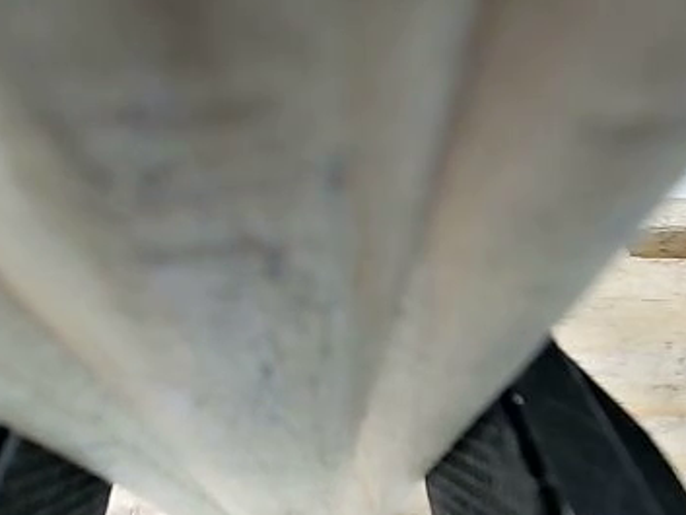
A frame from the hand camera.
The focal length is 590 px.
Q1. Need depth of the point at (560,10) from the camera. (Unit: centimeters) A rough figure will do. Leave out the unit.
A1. 3

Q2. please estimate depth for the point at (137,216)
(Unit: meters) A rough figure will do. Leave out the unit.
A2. 0.04

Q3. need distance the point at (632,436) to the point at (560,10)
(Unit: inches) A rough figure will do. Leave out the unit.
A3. 2

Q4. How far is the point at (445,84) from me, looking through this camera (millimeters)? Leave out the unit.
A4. 34

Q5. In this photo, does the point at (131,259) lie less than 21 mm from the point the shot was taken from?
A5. No.

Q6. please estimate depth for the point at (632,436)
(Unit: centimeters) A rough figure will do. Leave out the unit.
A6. 7

